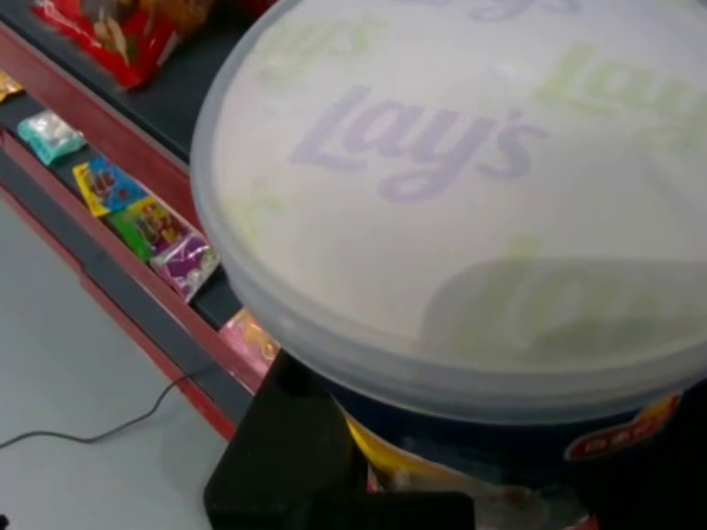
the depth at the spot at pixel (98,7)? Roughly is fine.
47 cm
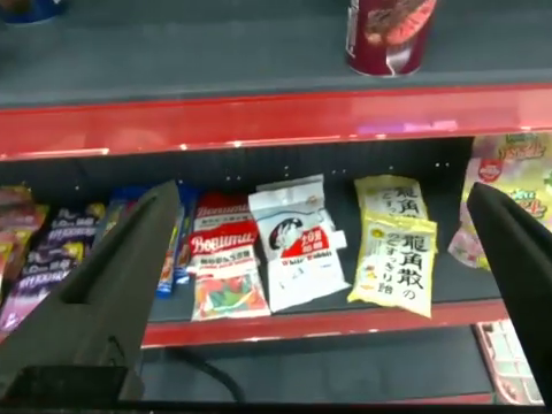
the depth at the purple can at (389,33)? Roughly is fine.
28 cm
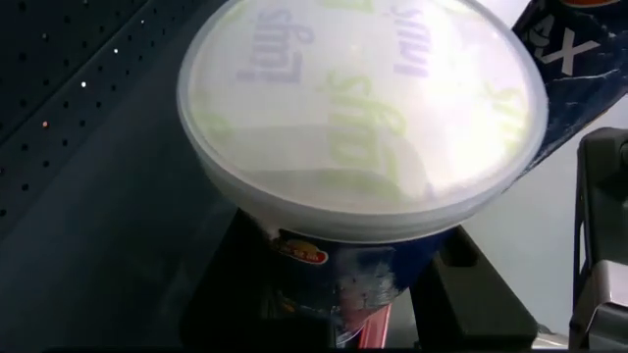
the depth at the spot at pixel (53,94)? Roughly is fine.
28 cm
